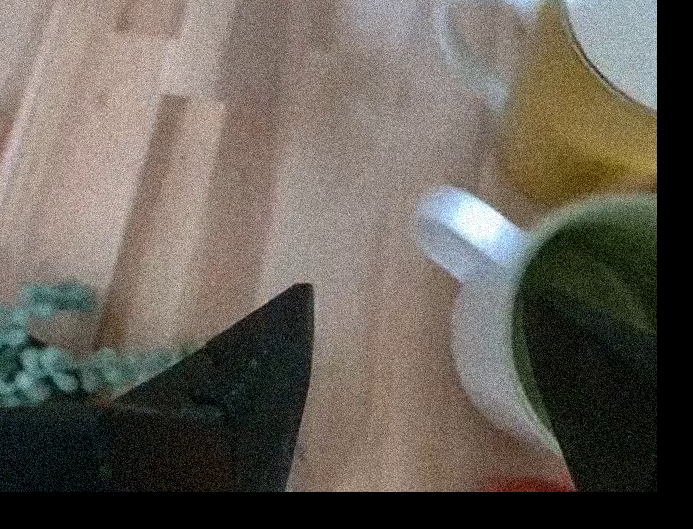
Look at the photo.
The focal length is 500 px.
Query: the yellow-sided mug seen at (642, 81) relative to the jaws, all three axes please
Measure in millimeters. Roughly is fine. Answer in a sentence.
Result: The three-part move needed to put the fingertips on the yellow-sided mug seen at (642, 81) is 70 millimetres to the right, 42 millimetres up and 59 millimetres forward.
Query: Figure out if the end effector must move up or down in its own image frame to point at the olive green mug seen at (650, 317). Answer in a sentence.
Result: To point straight at the olive green mug seen at (650, 317), the robot's hand shifts in its camera picture down.
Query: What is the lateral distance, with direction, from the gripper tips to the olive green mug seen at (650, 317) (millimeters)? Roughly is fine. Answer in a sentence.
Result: The TCP must translate sideways to align with the olive green mug seen at (650, 317), by 115 millimetres to the right.
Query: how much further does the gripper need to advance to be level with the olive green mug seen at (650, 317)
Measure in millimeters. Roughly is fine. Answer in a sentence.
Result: Only counting the approach direction, the olive green mug seen at (650, 317) is forward of the fingertip plane by 101 millimetres.
